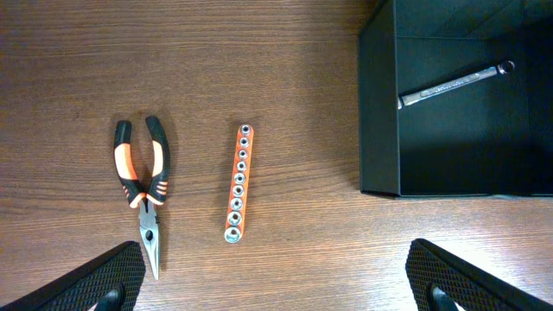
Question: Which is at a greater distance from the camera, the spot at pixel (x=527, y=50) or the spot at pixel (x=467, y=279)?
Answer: The spot at pixel (x=527, y=50)

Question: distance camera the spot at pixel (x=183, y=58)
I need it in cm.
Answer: Roughly 31.0 centimeters

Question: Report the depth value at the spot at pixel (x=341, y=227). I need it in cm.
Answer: Roughly 30.3 centimeters

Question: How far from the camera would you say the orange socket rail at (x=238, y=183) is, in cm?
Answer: Roughly 28.2 centimeters

